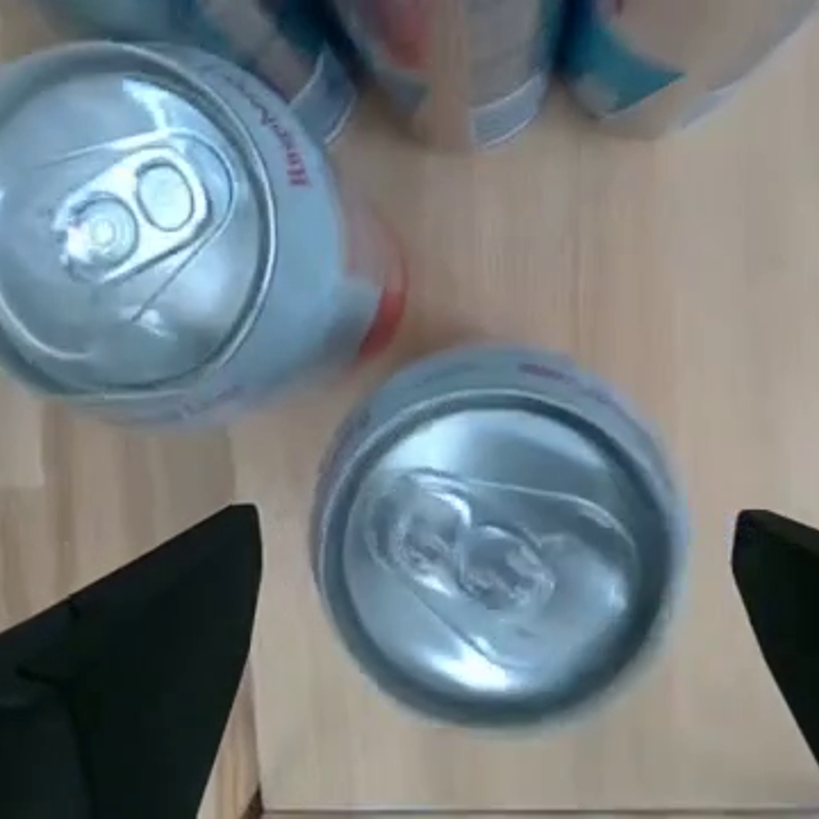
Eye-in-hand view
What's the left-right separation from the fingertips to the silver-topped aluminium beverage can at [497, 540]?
3 mm to the left
